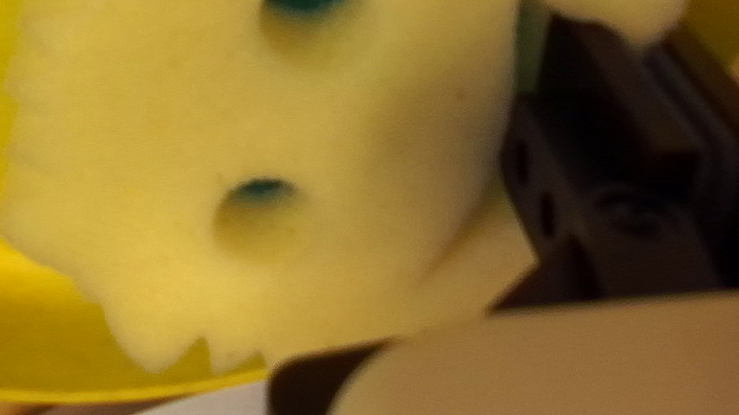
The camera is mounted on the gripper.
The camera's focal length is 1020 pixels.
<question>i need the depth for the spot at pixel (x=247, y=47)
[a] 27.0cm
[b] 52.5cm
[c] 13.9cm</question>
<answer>c</answer>
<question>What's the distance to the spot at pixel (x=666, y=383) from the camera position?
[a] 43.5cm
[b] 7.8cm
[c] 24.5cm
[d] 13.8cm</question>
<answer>b</answer>
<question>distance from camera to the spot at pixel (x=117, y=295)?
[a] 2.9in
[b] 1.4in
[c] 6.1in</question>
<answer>c</answer>
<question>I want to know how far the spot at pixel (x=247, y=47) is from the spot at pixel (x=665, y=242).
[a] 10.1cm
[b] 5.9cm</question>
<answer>b</answer>
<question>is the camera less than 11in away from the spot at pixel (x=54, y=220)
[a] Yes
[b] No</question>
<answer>a</answer>
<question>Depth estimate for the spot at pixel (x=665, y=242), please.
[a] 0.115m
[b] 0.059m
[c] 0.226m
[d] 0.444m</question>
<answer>a</answer>
